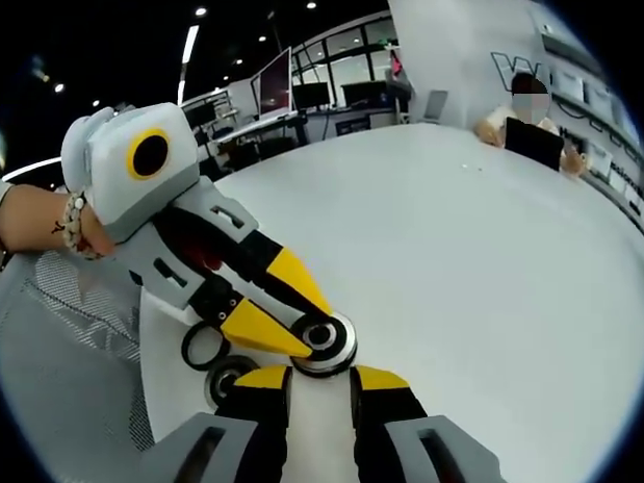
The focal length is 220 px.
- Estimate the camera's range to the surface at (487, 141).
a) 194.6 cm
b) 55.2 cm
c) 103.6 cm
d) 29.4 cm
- b
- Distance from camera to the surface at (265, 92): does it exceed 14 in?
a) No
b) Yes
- b
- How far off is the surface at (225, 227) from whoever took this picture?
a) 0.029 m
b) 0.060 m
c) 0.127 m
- c
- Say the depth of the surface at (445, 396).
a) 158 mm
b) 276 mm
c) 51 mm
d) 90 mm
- d
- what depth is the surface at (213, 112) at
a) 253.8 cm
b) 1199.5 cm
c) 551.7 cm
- a
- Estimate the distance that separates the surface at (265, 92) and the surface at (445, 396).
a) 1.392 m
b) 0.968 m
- b
